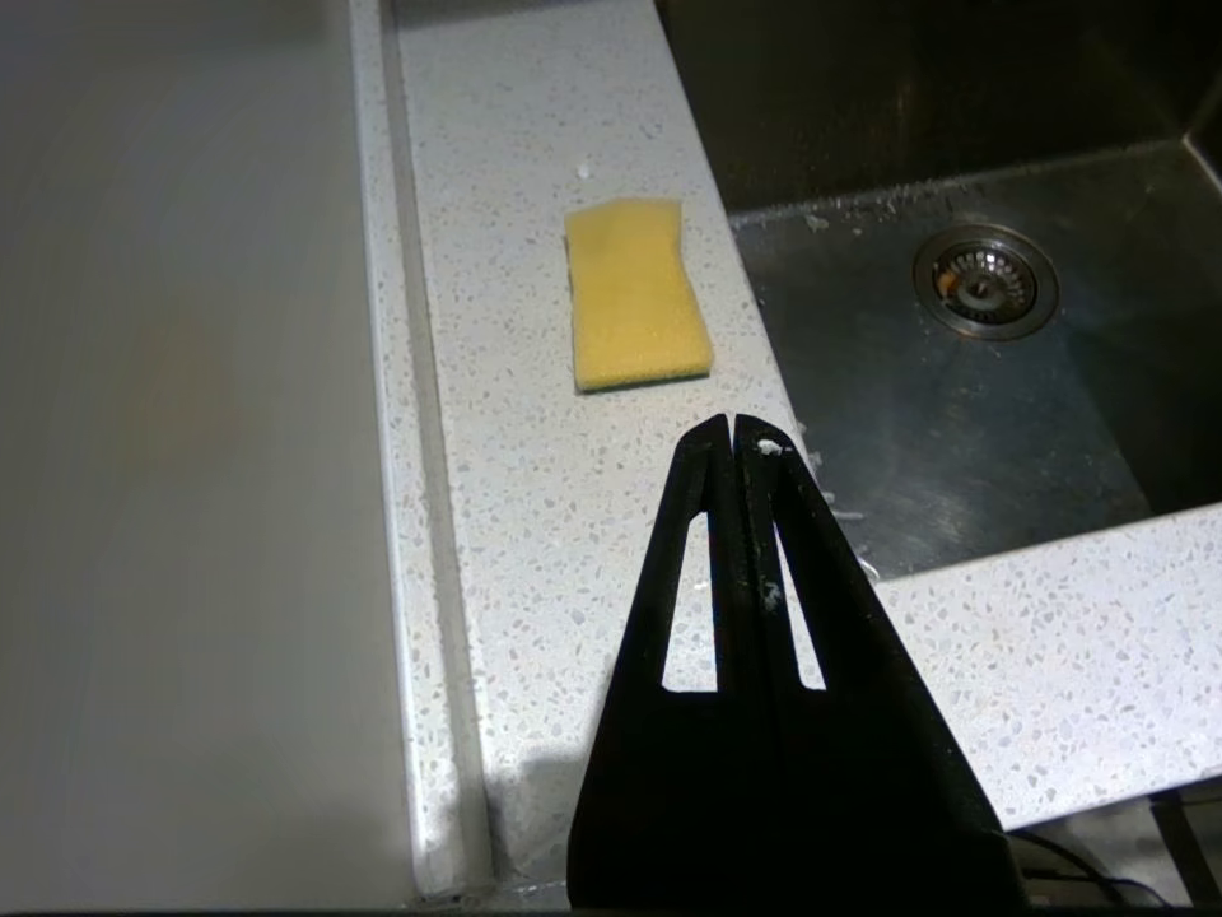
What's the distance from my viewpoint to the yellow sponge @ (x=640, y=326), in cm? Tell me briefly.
The depth of the yellow sponge @ (x=640, y=326) is 35.2 cm.
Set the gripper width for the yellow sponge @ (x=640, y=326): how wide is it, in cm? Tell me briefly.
A grasp on the yellow sponge @ (x=640, y=326) requires a jaw opening of about 5.0 cm.
